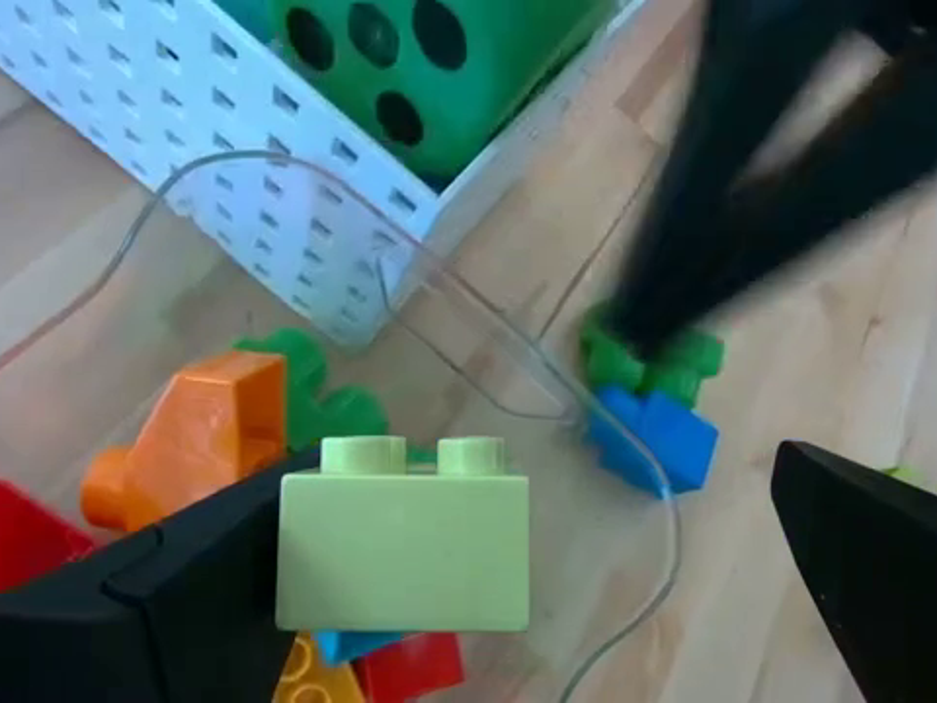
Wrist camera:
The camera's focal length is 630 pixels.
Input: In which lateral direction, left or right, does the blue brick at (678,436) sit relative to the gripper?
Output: Right
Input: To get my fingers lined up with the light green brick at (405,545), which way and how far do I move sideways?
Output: Left 23mm
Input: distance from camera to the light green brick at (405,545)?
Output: Roughly 81mm
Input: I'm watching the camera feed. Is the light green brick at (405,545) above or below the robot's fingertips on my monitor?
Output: Below
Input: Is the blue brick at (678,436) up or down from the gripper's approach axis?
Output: Down
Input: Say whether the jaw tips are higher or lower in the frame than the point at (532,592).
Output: Higher
